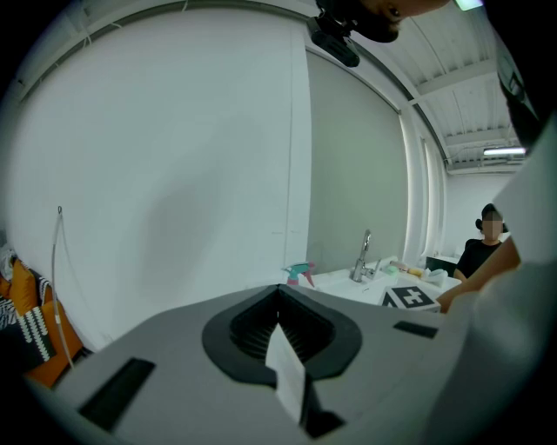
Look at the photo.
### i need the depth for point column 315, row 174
about 700 mm

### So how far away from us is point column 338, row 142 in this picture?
about 729 mm

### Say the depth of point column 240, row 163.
about 410 mm

